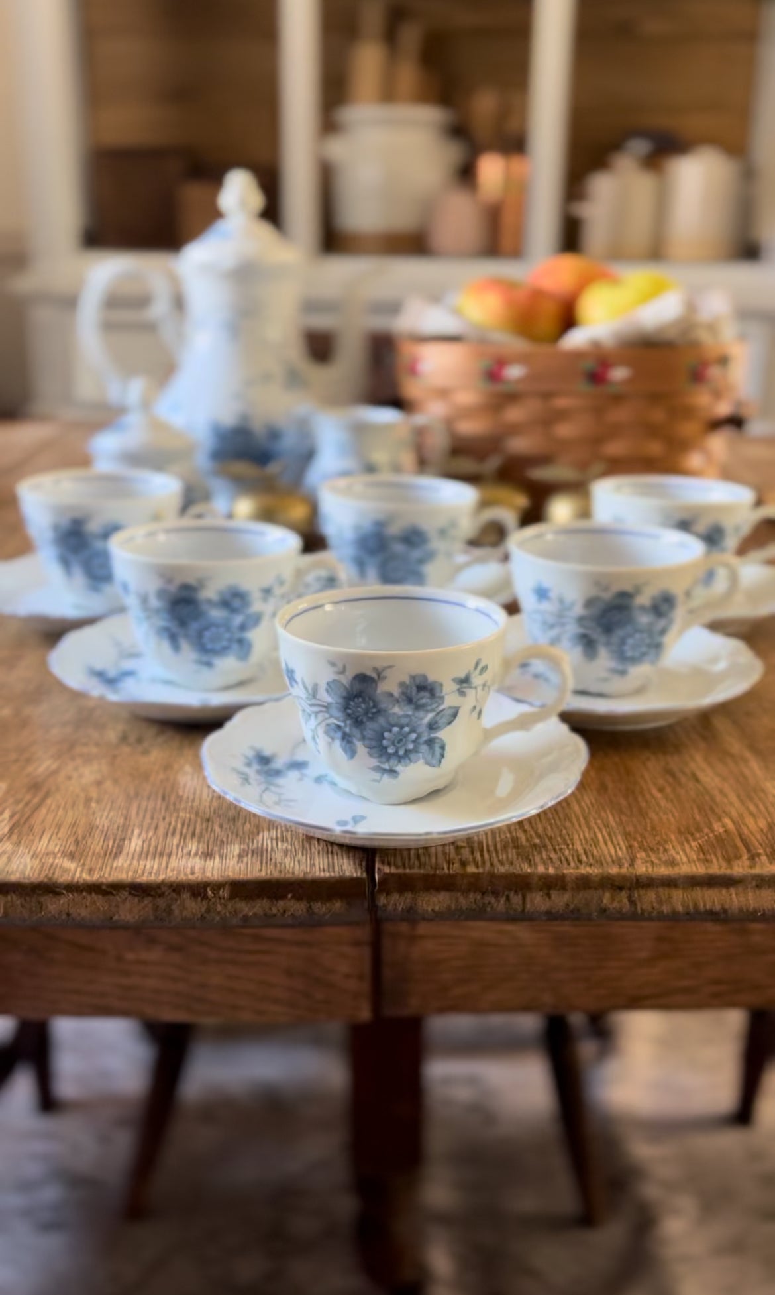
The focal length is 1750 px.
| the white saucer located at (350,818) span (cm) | 16 |
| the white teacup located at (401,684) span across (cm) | 9 |
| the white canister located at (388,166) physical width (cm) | 21 |
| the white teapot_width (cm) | 18 |
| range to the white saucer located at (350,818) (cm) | 75 |
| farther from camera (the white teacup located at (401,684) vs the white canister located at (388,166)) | white canister |
